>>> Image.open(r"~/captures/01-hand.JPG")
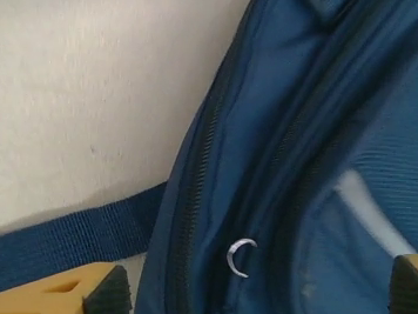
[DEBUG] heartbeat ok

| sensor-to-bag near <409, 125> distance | 0.166 m |
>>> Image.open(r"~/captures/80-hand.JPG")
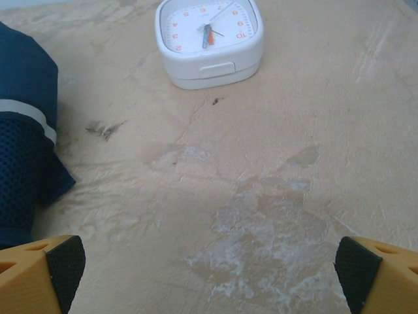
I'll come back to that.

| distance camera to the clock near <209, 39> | 0.220 m |
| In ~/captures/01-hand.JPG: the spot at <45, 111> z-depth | 0.188 m |
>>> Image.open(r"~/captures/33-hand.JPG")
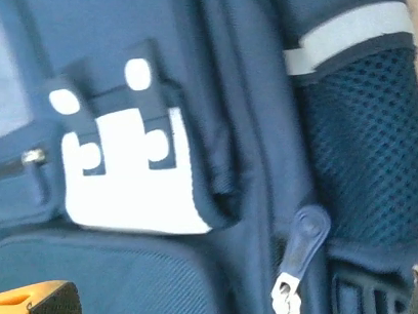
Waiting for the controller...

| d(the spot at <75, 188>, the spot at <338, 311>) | 0.162 m |
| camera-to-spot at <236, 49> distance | 0.153 m |
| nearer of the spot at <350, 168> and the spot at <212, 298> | The spot at <350, 168> |
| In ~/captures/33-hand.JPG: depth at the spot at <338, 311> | 0.144 m |
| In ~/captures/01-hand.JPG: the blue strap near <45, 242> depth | 0.187 m |
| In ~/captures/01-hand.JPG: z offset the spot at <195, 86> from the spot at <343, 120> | 0.034 m |
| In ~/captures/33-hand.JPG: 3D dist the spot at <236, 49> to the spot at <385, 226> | 0.083 m |
